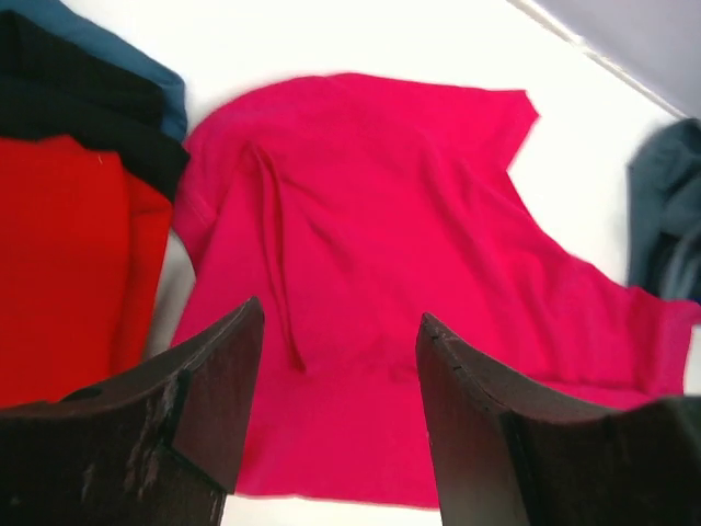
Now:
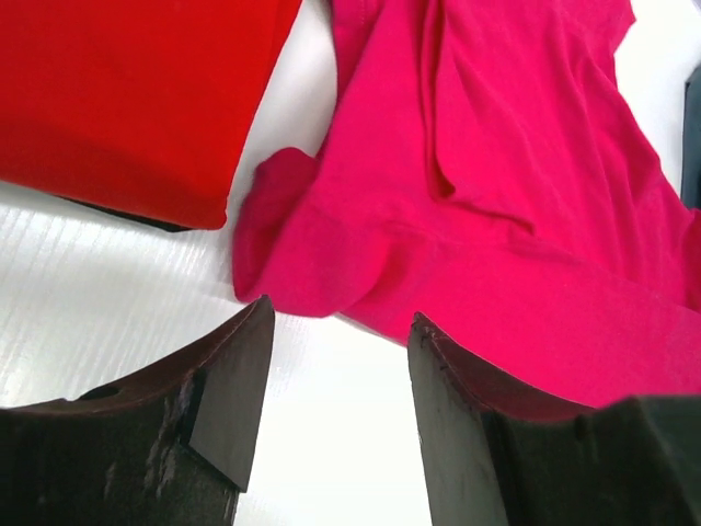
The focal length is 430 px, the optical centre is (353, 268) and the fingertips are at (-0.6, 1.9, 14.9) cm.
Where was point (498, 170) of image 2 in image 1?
[379, 318]
